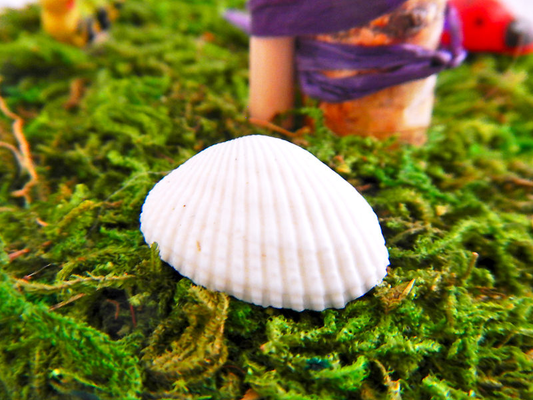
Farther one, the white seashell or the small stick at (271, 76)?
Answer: That's the small stick.
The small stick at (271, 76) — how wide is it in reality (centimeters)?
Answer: Probably around 0.9 centimeters.
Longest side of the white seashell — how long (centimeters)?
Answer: Roughly 3.4 centimeters.
